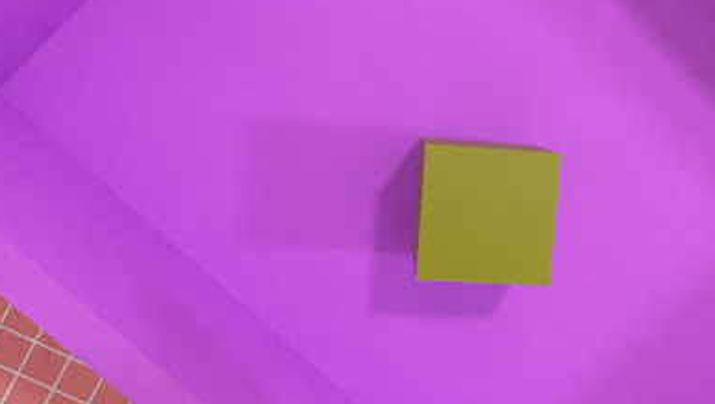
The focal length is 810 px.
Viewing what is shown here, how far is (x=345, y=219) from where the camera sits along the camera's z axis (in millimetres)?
197

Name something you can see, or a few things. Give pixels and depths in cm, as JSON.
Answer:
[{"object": "block", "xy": [486, 212], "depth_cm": 16.7}]

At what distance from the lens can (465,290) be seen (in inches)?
7.81

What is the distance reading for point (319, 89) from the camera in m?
0.194

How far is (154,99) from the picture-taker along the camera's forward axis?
0.196m

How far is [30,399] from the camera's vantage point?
209mm

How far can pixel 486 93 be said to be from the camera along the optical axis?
19.2 cm
